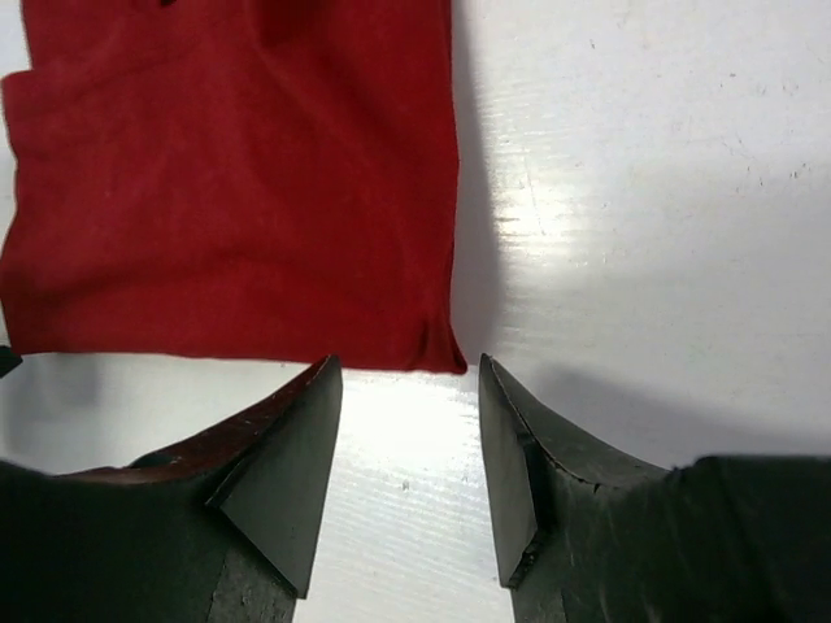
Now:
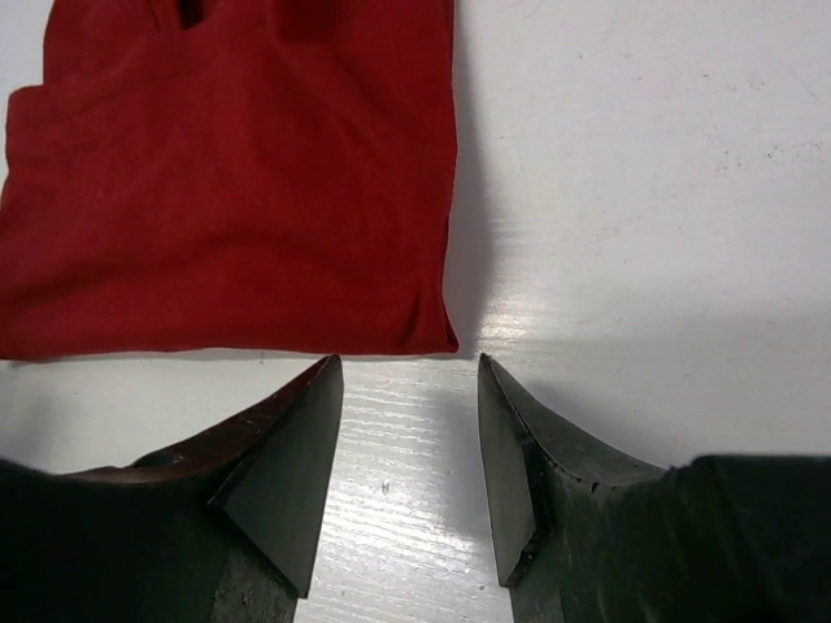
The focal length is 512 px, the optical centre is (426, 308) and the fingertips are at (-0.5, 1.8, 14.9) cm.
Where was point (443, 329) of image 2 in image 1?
[451, 356]
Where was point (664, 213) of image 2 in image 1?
[678, 235]
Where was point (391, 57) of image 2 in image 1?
[384, 55]
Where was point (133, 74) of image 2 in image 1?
[119, 61]
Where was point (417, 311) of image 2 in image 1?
[425, 341]
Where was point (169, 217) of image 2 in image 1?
[177, 224]
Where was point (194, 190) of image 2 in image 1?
[197, 196]
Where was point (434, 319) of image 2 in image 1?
[442, 348]
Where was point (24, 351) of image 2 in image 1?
[63, 347]
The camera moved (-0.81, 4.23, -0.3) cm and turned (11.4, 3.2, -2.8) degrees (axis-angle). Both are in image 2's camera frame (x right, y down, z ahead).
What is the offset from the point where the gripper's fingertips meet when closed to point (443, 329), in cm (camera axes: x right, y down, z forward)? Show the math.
Match in image 1: (451, 356)
Lens distortion: small
Without the rotation = (451, 356) rotated by (-11.4, -3.2, 2.8) degrees = (418, 463)
Disparity in y = 463 - 329 = 134 px
Pixels from centre = 463 - 308 = 155 px
Depth = (focal length * move down - pixels from centre * move ahead) / disparity = (512 * 4.23 - 155 * (-0.3)) / 134 = (2165.76 - (-46.5)) / 134 = 2212.26 / 134 = 16.5 cm
Right of the camera = (x - centre x) * depth / focal length = (443 - 426) * 16.5 / 512 = 0.5 cm
Down from the camera = (y - centre y) * depth / focal length = (329 - 308) * 16.5 / 512 = 0.7 cm
Offset = (right, down, depth) - fingertips = (0.5, 0.7, 16.5) - (-0.5, 1.8, 14.9) = (1.0, -1.1, 1.6) cm
Would the fingertips close on that exact spot? no
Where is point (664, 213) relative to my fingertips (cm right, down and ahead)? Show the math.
Match in image 1: (678, 235)
Lens distortion: small
Without the rotation = (678, 235) rotated by (-11.4, -3.2, 2.8) degrees = (643, 349)
Disparity in y = 349 - 213 = 136 px
Pixels from centre = 349 - 308 = 41 px
Depth = (focal length * move down - pixels from centre * move ahead) / disparity = (512 * 4.23 - 41 * (-0.3)) / 136 = (2165.76 - (-12.3)) / 136 = 2178.06 / 136 = 16.0 cm
Right of the camera = (x - centre x) * depth / focal length = (664 - 426) * 16.0 / 512 = 7.4 cm
Down from the camera = (y - centre y) * depth / focal length = (213 - 308) * 16.0 / 512 = -3.0 cm
Offset = (right, down, depth) - fingertips = (7.4, -3.0, 16.0) - (-0.5, 1.8, 14.9) = (7.9, -4.8, 1.1) cm
Would the fingertips close on that exact spot? no
